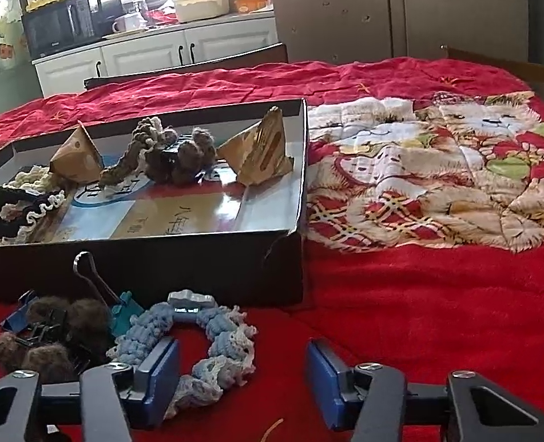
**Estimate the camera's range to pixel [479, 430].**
Approx. 62 millimetres.

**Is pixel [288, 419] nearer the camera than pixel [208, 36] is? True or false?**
True.

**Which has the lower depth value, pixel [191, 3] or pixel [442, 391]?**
Pixel [442, 391].

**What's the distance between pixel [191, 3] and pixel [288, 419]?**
Approx. 2039 millimetres.

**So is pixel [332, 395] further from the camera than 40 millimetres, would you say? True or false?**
True.

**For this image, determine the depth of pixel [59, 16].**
Approx. 1801 millimetres.

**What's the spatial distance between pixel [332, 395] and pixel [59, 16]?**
Approx. 2299 millimetres.

